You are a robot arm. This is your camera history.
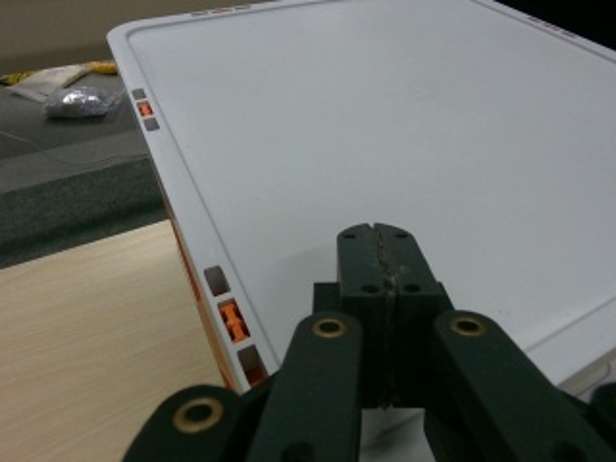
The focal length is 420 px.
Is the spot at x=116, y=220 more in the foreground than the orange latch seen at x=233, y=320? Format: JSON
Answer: {"estimate": false}
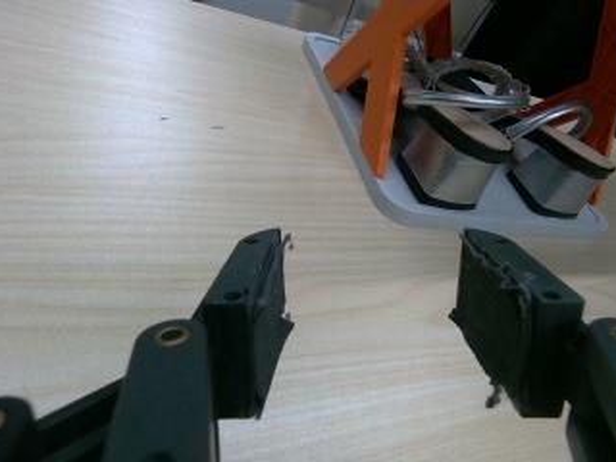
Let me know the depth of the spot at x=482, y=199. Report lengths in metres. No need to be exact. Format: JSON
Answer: {"estimate_m": 0.31}
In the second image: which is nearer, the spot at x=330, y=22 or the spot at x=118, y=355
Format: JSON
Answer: {"estimate": "spot at x=118, y=355"}
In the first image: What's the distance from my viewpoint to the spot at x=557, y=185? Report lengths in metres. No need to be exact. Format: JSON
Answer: {"estimate_m": 0.14}
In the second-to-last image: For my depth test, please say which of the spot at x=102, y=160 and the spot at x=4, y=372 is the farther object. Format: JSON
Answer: {"estimate": "spot at x=102, y=160"}
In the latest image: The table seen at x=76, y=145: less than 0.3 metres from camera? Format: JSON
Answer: {"estimate": true}
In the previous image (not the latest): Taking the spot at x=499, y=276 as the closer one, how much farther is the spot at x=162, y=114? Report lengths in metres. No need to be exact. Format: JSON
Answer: {"estimate_m": 0.06}
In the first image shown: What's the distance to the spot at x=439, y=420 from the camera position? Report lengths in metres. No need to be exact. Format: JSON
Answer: {"estimate_m": 0.07}
